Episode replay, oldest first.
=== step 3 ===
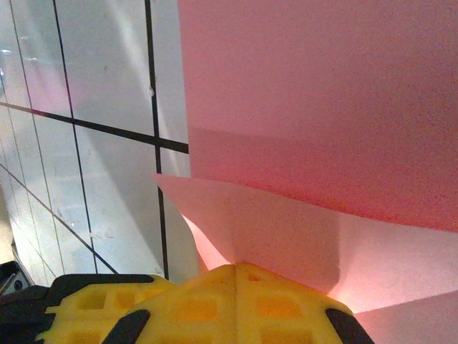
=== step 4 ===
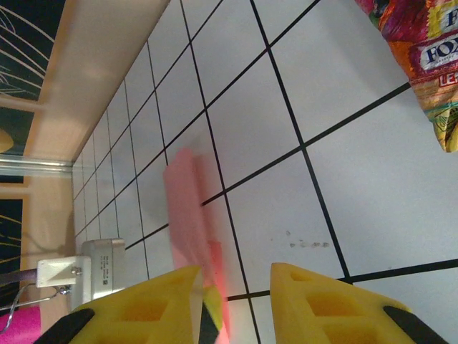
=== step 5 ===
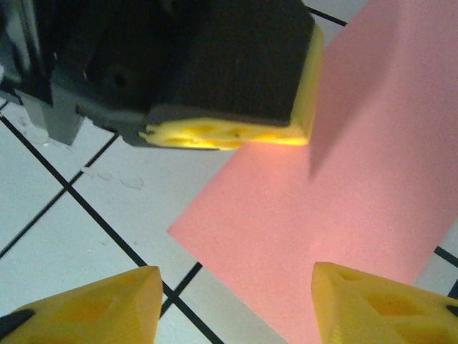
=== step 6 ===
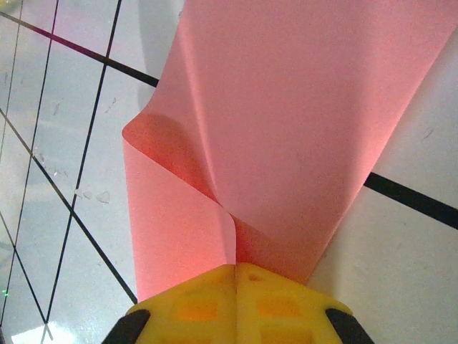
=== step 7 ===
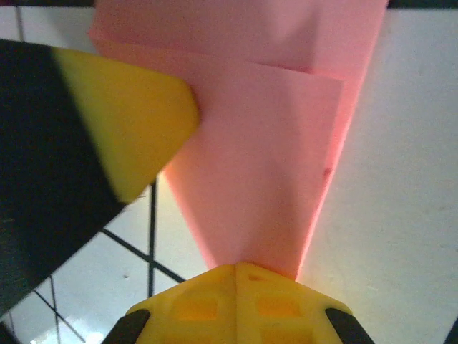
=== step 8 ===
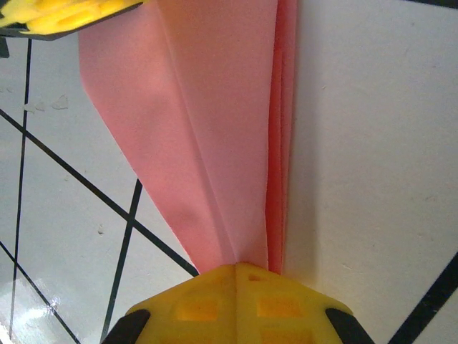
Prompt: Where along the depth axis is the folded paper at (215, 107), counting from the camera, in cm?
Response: 8.7 cm.

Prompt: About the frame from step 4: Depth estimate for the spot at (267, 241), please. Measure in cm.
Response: 24.1 cm.

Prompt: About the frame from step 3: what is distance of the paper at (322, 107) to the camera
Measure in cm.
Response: 7.0 cm.

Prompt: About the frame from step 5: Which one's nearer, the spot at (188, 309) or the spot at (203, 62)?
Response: The spot at (203, 62).

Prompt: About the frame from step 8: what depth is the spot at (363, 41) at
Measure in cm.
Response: 6.6 cm.

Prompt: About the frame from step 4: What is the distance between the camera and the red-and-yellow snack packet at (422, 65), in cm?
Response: 14.0 cm.

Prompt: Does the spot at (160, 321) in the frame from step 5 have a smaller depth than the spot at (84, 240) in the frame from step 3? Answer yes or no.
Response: Yes.

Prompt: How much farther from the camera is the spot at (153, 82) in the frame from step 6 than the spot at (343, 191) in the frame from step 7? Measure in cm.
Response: 6.2 cm.

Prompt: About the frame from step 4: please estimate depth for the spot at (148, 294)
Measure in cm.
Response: 7.1 cm.

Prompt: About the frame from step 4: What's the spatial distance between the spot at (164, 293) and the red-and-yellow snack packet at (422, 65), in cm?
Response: 15.8 cm.

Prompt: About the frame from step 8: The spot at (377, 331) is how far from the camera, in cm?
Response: 7.4 cm.

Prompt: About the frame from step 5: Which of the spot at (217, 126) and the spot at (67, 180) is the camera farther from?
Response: The spot at (67, 180).

